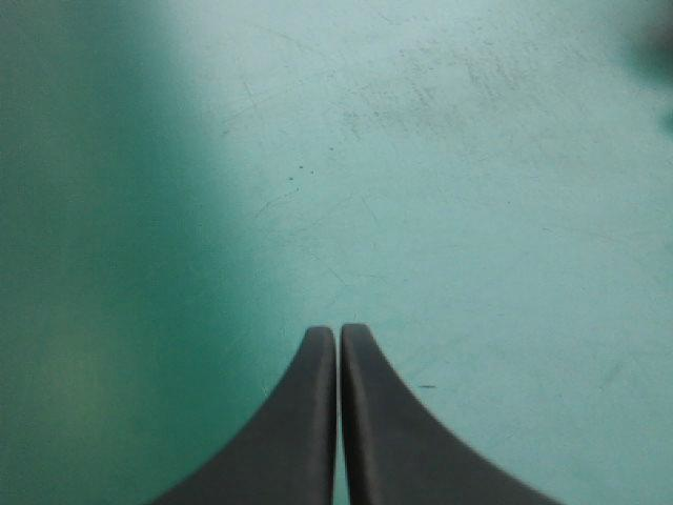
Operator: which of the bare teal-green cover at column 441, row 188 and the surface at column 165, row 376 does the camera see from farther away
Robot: The bare teal-green cover at column 441, row 188
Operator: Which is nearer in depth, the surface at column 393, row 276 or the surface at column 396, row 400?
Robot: The surface at column 396, row 400
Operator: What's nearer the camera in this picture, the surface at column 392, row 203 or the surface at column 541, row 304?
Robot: The surface at column 541, row 304
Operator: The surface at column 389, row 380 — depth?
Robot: 9.1 cm
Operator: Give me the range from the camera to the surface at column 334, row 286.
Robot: 33.3 cm
